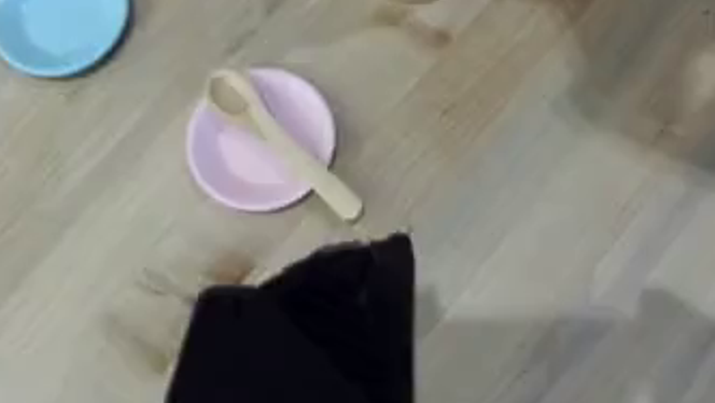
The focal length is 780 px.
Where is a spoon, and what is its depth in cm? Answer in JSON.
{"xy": [233, 95], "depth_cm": 42.1}
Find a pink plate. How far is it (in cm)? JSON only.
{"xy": [242, 177], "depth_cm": 41.8}
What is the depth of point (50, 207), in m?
0.424
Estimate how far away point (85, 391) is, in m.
0.400
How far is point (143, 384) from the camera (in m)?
0.399
